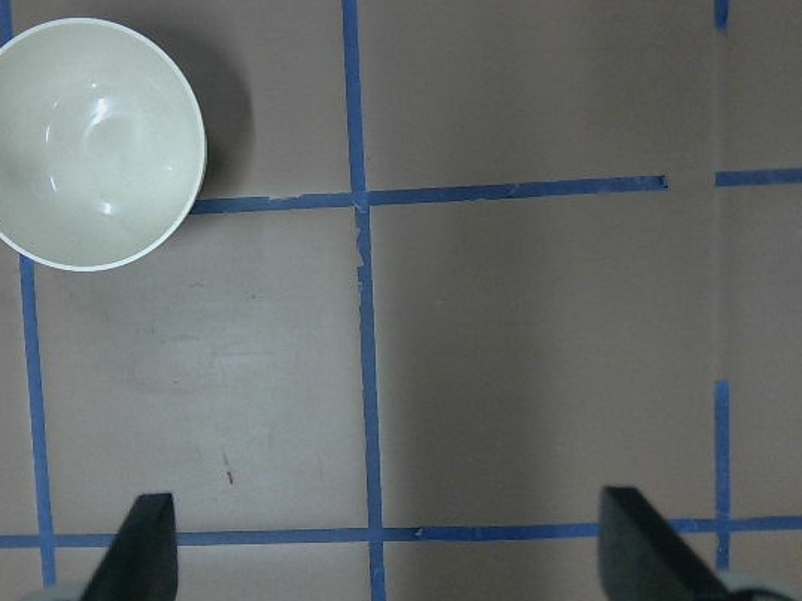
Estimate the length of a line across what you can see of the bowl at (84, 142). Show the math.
Actual size ≈ 15.4 cm
Edge pixels: (82, 18), (82, 272)
Size in the image = 272 − 18 = 254 px
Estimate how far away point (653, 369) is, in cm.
47.1
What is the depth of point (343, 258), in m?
0.477
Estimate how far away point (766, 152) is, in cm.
45.5
